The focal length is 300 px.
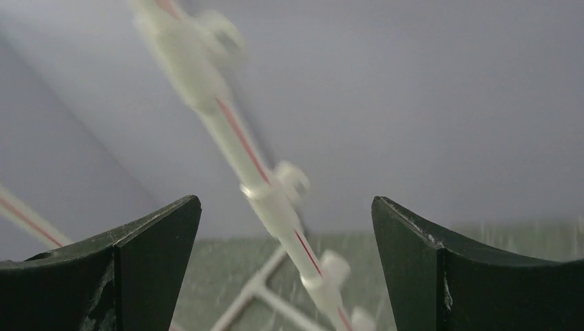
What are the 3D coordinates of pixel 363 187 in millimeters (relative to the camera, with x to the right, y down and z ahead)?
(158, 55, 719)

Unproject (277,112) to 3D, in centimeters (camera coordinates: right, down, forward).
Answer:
(-4.5, -11.4, 66.3)

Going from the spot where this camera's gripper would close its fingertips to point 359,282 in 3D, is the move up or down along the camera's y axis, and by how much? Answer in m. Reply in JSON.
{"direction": "down", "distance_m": 0.256}

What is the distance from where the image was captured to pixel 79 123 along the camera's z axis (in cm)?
86.2

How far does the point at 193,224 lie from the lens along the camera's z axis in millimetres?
142

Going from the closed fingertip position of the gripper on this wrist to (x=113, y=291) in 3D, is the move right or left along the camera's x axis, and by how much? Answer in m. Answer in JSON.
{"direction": "left", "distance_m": 0.044}

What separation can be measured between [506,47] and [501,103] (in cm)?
9.8

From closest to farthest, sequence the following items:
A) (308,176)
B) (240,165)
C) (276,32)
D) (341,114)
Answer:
(240,165) → (276,32) → (341,114) → (308,176)

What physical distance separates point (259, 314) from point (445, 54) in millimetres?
689

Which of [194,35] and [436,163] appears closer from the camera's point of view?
[194,35]

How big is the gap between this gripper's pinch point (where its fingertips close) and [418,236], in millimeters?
72

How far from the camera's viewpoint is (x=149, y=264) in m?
0.098

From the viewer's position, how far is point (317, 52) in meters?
0.555

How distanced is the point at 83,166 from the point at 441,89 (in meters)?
0.943

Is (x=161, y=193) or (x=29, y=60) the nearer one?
(x=29, y=60)

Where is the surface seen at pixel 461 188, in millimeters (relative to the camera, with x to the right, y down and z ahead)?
(353, 53, 641)

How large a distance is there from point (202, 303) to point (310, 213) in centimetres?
39.4

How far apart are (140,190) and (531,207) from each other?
42.85 inches

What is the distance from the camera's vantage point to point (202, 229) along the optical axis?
104.7cm

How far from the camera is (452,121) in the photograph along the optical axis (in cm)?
55.8

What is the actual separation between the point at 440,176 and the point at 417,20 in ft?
1.065

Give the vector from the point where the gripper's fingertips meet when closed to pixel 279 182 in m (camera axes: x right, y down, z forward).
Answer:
(-0.011, -0.002, 0.132)

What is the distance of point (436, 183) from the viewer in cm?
65.3

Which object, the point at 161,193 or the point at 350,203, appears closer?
the point at 350,203

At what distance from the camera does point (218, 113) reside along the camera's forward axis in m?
0.232

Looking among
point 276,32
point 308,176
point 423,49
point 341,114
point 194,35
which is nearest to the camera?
point 194,35

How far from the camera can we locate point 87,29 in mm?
667
